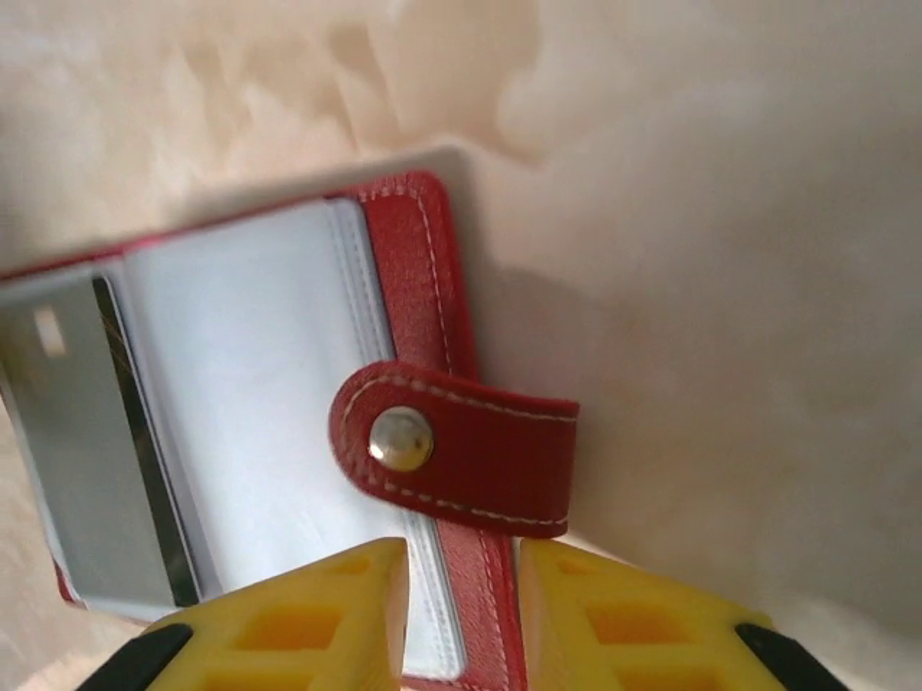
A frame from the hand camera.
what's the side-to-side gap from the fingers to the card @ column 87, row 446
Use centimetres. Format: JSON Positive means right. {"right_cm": -9.7}
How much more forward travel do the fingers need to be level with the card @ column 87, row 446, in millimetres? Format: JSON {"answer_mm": 52}
